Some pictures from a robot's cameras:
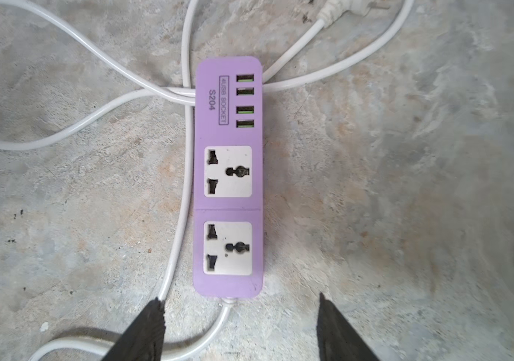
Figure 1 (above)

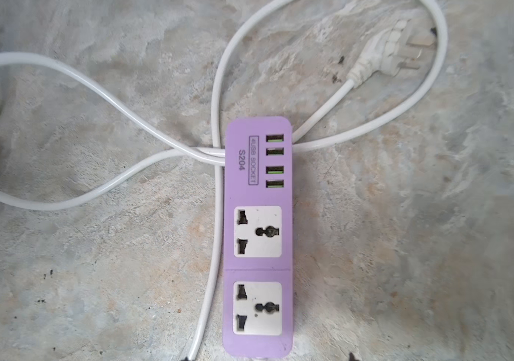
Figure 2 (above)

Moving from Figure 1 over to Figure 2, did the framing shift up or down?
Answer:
up
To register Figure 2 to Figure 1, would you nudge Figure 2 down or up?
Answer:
up
